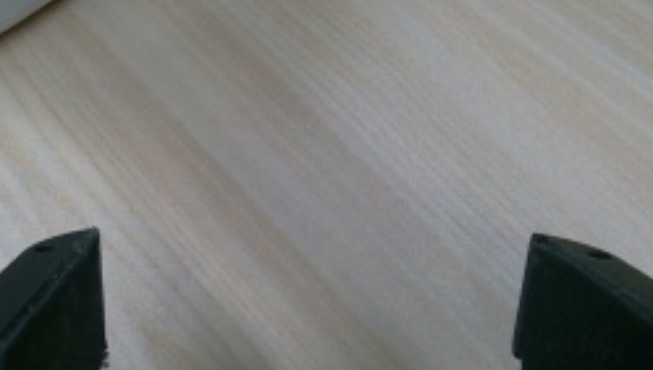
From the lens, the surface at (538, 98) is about 6.2 inches away.
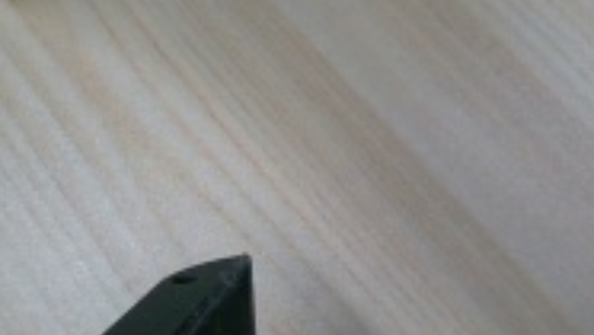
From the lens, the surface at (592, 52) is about 5.1 inches away.
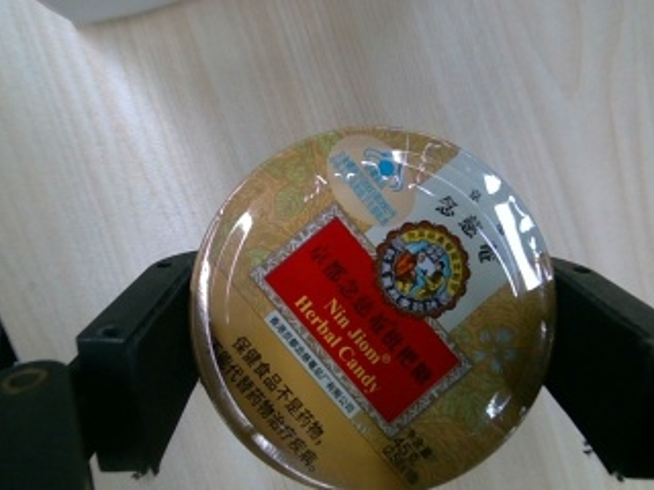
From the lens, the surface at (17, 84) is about 6.2 inches away.
